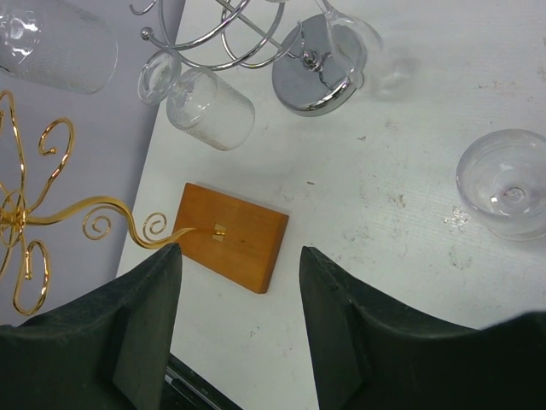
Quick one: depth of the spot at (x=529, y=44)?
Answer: About 405 mm from the camera.
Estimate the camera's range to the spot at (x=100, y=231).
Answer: The depth is 704 mm.
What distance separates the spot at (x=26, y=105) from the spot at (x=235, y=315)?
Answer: About 482 mm.
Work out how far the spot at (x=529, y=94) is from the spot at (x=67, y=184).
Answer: Straight line: 702 mm.
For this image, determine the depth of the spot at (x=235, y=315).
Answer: It's about 573 mm away.
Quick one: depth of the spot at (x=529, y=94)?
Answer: Its depth is about 399 mm.
